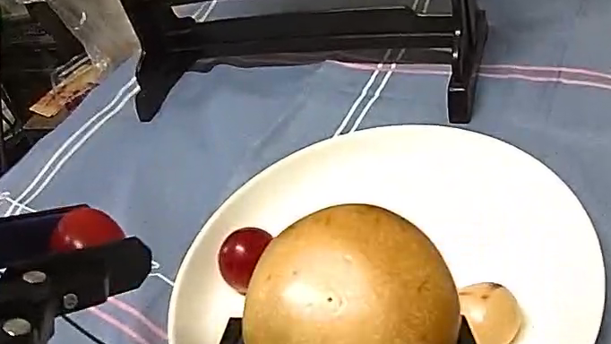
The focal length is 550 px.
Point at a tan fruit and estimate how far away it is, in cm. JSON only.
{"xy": [350, 312], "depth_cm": 9.8}
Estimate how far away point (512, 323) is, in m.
0.272
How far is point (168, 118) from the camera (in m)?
0.534
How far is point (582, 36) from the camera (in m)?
0.462
